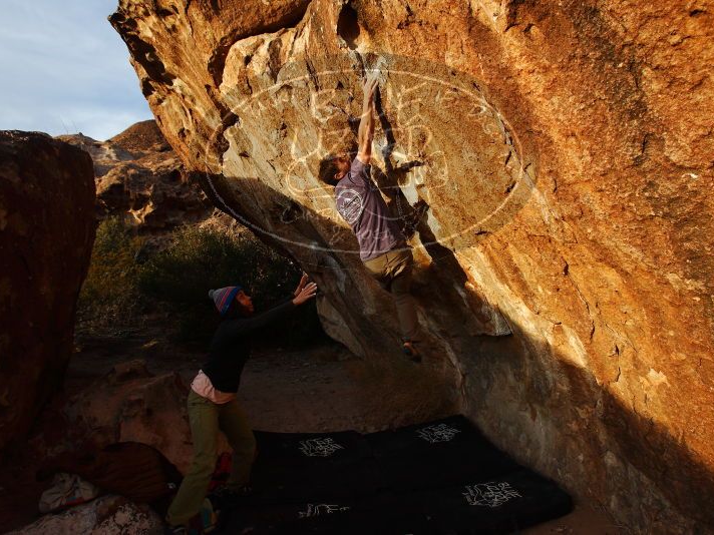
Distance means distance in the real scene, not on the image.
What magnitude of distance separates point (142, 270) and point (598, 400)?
29.1ft

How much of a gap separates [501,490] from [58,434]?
12.4ft

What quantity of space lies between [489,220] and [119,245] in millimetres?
9363

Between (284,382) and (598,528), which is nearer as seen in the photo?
(598,528)

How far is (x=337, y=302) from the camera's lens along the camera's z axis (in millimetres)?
6801

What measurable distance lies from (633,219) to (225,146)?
435 cm

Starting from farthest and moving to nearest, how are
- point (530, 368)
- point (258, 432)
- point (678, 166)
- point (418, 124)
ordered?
1. point (258, 432)
2. point (530, 368)
3. point (418, 124)
4. point (678, 166)

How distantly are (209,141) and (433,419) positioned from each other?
396 centimetres

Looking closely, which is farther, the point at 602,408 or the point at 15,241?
the point at 15,241

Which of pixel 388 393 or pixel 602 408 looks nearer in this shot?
pixel 602 408

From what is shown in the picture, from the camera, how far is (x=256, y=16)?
4.42m

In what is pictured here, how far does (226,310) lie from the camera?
157 inches

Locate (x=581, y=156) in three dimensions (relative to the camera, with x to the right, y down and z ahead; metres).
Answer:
(1.19, -0.59, 2.80)

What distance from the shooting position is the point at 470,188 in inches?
146

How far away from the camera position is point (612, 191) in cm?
274

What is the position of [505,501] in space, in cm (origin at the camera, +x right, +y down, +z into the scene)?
(110, 172, 389)

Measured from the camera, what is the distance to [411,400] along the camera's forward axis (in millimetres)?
5995

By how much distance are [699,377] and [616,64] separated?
1713mm

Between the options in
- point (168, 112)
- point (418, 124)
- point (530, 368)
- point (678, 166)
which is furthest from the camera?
point (168, 112)

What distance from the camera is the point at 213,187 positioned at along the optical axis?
6685 millimetres

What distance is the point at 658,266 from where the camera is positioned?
2.74 meters

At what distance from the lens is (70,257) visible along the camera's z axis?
17.6 feet

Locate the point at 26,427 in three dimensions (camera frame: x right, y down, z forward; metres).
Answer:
(-2.86, 1.39, 4.64)
